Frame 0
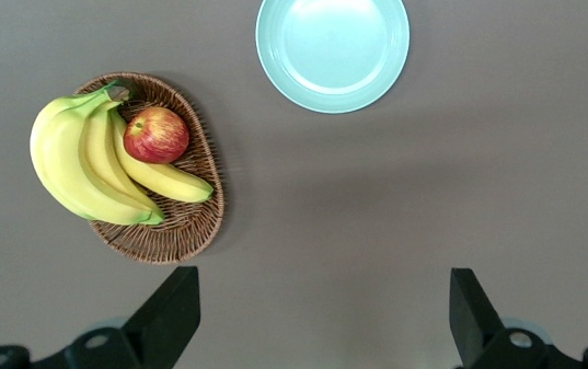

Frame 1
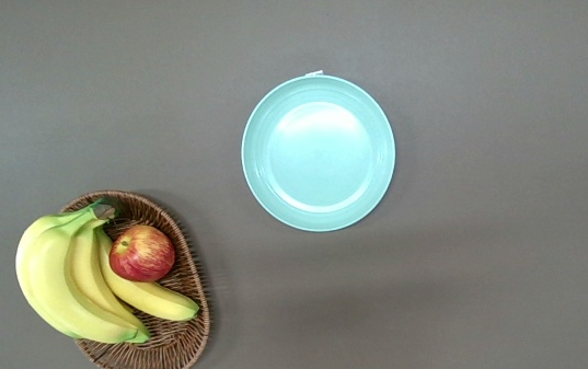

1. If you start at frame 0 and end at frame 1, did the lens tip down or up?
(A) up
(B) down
A
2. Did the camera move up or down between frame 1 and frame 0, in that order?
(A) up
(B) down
B
